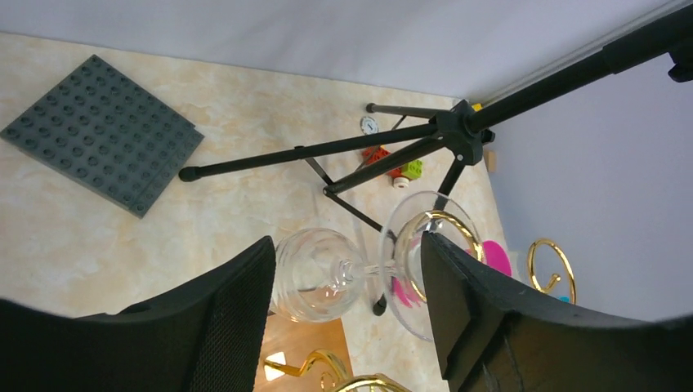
Ignoring sideways offset, the grey studded plate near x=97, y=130 is ahead of the fingertips along the gripper's axis by 21.5cm.
